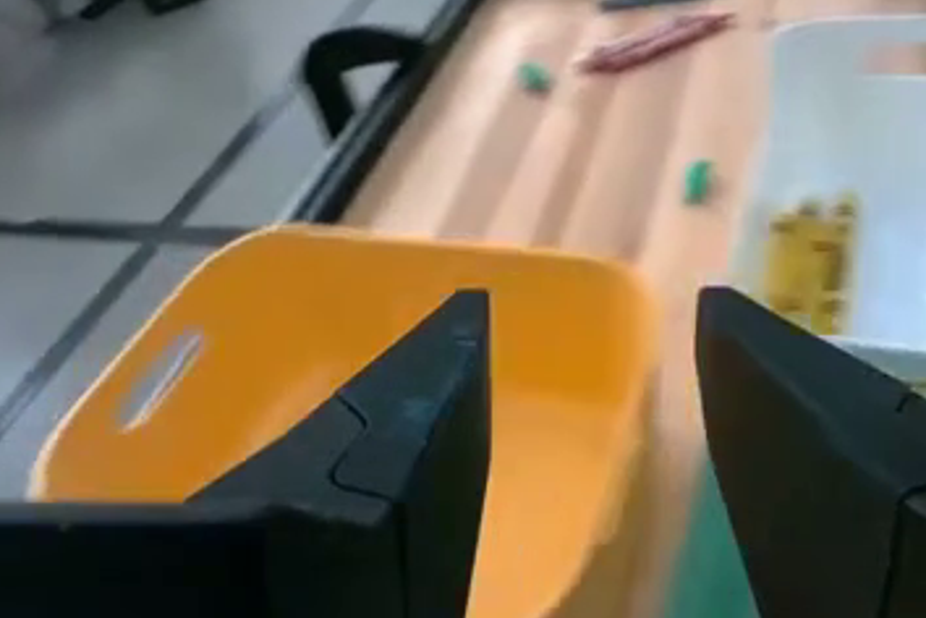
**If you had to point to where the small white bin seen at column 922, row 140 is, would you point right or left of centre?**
right

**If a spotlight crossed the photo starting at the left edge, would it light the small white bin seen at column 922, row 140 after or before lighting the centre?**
after

